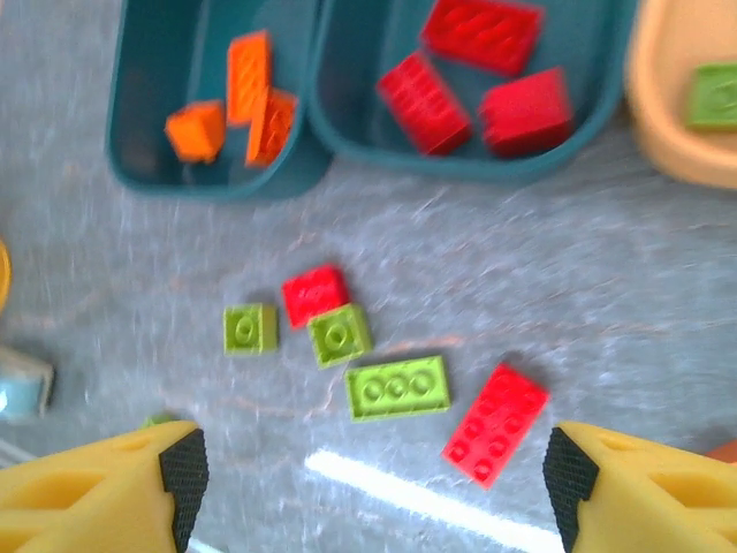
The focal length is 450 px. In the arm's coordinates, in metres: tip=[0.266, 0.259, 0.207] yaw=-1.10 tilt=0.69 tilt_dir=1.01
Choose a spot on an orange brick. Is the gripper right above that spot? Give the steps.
Orange brick: at (249, 52)
Where the gripper would land: (495, 370)
Gap right in the picture ≈ -0.174 m
Gap up in the picture ≈ 0.234 m
Picture right, in the arm's axes = (cos(yaw), sin(yaw)) = (cos(-1.10), sin(-1.10)) = (0.454, -0.891)
Picture up, in the arm's axes = (-sin(yaw), cos(yaw)) = (0.891, 0.454)
Move = gap right × picture right + gap up × picture up = -0.174 × (0.454, -0.891) + 0.234 × (0.891, 0.454) = (0.129, 0.261) m
New position = tip + move = (0.266, 0.259) + (0.129, 0.261) = (0.395, 0.520) m
Length of the move = √(0.129² + 0.261²) = 0.291 m
Lined up (within 0.02 m)? 0.291 ≥ 0.02, so no
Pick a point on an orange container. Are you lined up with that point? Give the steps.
Orange container: at (679, 35)
Where the gripper would land: (495, 370)
Gap right in the picture ≈ 0.105 m
Gap up in the picture ≈ 0.184 m
Picture right, in the arm's axes = (cos(yaw), sin(yaw)) = (cos(-1.10), sin(-1.10)) = (0.454, -0.891)
Picture up, in the arm's axes = (-sin(yaw), cos(yaw)) = (0.891, 0.454)
Move = gap right × picture right + gap up × picture up = 0.105 × (0.454, -0.891) + 0.184 × (0.891, 0.454) = (0.212, -0.010) m
New position = tip + move = (0.266, 0.259) + (0.212, -0.010) = (0.478, 0.249) m
Length of the move = √(0.212² + (-0.010)²) = 0.212 m
Lined up (within 0.02 m)? 0.212 ≥ 0.02, so no
